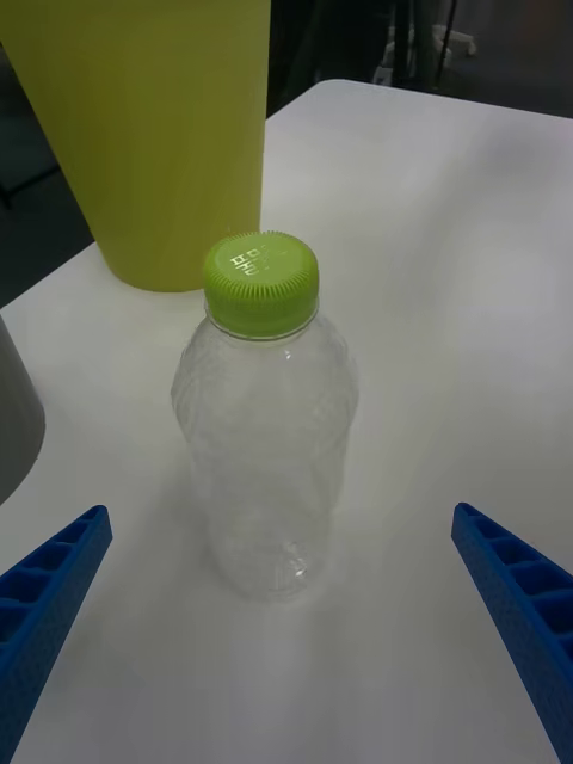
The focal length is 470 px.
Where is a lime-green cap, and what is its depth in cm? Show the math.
Position in the image: (247, 284)
Edge pixels: (204, 285), (318, 285)
Size in pixels = 318 - 204 = 114 px
Actual size ≈ 3.0 cm
Distance from the camera = focal length · actual size / size in pixels = 470 · 3.0 / 114 = 12.4 cm
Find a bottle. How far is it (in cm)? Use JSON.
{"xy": [265, 404], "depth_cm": 13.8}
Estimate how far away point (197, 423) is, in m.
0.147
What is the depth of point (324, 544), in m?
0.284
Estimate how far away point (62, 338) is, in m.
0.399
